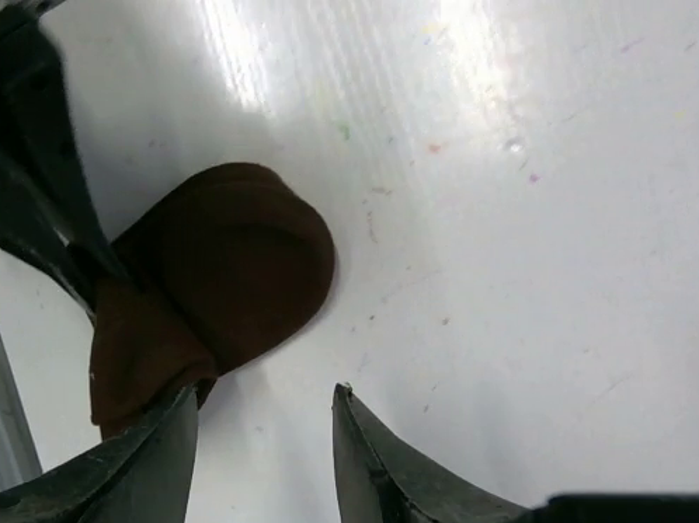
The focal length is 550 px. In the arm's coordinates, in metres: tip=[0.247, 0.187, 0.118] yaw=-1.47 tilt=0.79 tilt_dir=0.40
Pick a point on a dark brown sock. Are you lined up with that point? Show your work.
Dark brown sock: at (232, 255)
Spot straight below the gripper: (341, 346)
Error right in the picture ≈ -0.048 m
Error up in the picture ≈ 0.041 m
Picture right, in the arm's axes = (cos(yaw), sin(yaw)) = (cos(-1.47), sin(-1.47)) = (0.101, -0.995)
Picture up, in the arm's axes = (-sin(yaw), cos(yaw)) = (0.995, 0.101)
Move = error right × picture right + error up × picture up = -0.048 × (0.101, -0.995) + 0.041 × (0.995, 0.101) = (0.036, 0.052) m
Target = tip + move = (0.247, 0.187) + (0.036, 0.052) = (0.283, 0.239) m
Length of the move = √(0.036² + 0.052²) = 0.063 m
Lined up (within 0.02 m)? 0.063 ≥ 0.02, so no
